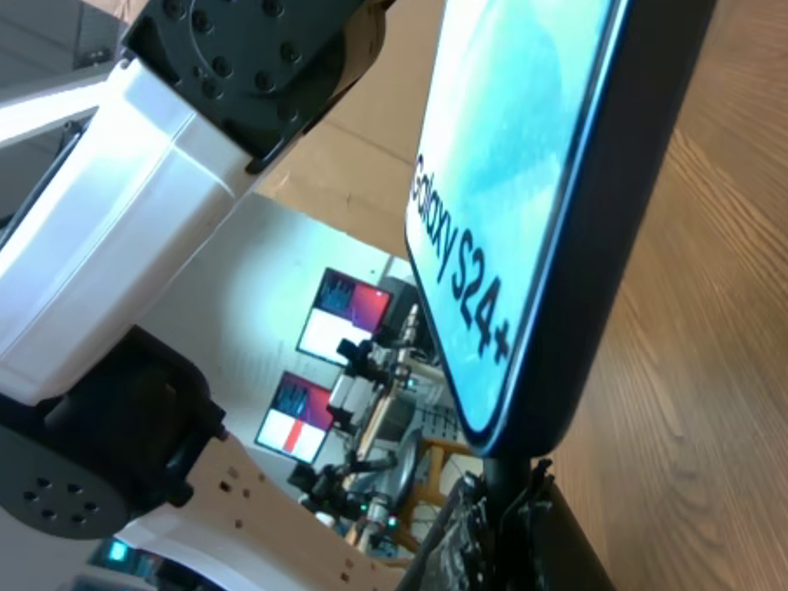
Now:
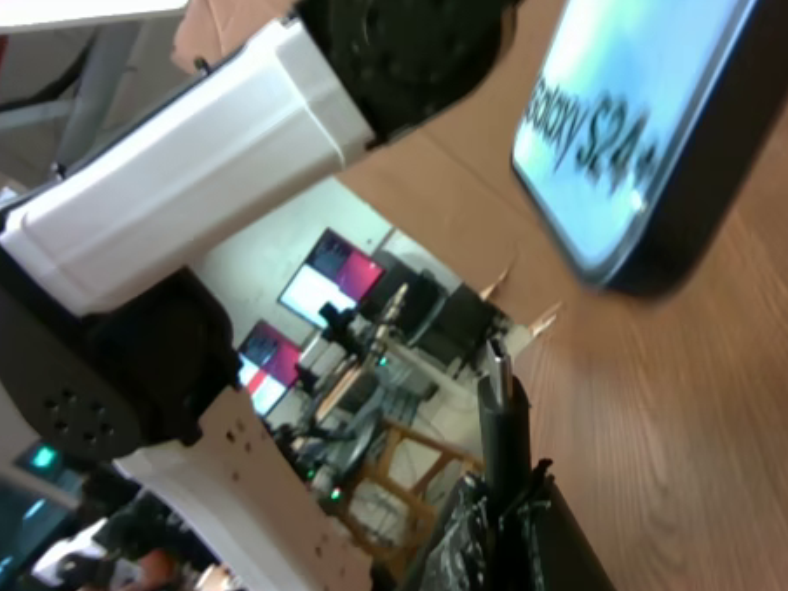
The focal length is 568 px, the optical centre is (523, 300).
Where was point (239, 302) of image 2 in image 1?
[263, 359]
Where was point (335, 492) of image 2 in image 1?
[391, 520]
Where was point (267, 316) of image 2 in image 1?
[291, 366]
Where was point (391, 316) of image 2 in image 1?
[408, 338]
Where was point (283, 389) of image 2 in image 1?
[323, 433]
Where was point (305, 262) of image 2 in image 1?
[314, 306]
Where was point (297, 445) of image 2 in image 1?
[347, 483]
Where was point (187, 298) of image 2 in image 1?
[154, 356]
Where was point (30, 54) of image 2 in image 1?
[8, 171]
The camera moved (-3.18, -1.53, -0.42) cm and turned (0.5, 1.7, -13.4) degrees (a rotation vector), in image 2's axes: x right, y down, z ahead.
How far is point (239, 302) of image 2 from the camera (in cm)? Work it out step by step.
Match in image 1: (263, 359)
Lens distortion: small
With the camera's turn undone = (263, 359) rotated by (-0.5, -1.7, 13.4) degrees = (235, 300)
Parallax in x = 235 - 239 = -4 px, too small to triangulate
Depth: about 358.4 cm
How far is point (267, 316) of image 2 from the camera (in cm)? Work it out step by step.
Match in image 1: (291, 366)
Lens distortion: small
With the camera's turn undone = (291, 366) rotated by (-0.5, -1.7, 13.4) degrees = (261, 314)
Parallax in x = 261 - 267 = -6 px, too small to triangulate
Depth: about 360.2 cm
